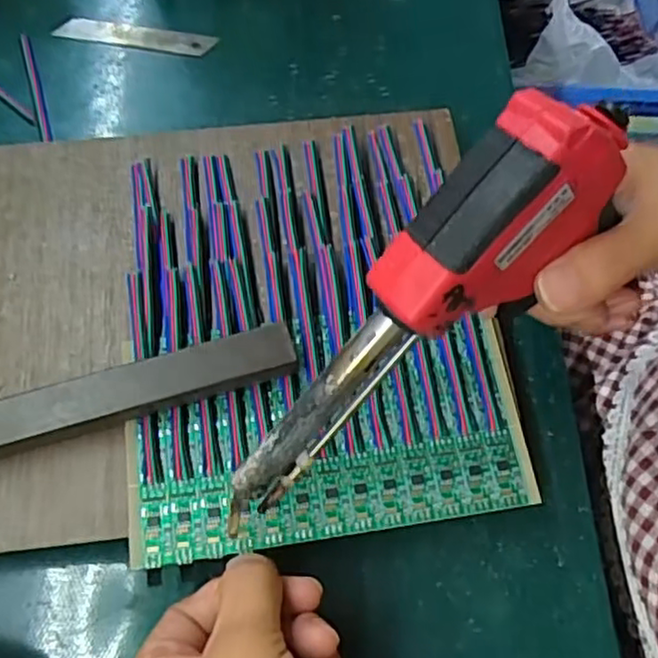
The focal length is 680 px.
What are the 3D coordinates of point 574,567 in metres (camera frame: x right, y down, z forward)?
(0.107, 0.104, 0.294)

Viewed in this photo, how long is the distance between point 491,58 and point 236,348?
0.914 feet

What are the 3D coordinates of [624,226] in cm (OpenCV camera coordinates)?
(10.4, -3.6, 23.7)

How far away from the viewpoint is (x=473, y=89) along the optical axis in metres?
0.421

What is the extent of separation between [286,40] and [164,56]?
0.077m

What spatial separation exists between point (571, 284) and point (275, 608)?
5.96 inches

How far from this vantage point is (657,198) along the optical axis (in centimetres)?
24.4

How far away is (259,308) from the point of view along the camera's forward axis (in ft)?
1.026

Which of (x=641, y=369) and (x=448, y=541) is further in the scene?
(x=641, y=369)

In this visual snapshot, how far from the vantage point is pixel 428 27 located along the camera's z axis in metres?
0.443

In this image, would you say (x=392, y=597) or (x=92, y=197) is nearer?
(x=392, y=597)

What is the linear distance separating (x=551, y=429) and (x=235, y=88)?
26.7 centimetres

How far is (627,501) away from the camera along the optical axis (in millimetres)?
358

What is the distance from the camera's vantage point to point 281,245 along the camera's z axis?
322 millimetres

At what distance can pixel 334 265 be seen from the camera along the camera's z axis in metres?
0.315

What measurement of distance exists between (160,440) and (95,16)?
0.301 meters

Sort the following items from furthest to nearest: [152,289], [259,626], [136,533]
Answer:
[152,289] → [136,533] → [259,626]

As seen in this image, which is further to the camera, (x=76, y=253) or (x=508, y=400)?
(x=76, y=253)

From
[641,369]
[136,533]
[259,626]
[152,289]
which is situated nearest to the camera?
[259,626]

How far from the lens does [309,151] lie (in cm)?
34.4

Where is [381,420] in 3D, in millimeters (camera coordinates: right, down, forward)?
(23, 39, 290)

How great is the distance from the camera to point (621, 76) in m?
1.086

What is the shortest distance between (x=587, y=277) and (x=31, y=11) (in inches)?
15.64
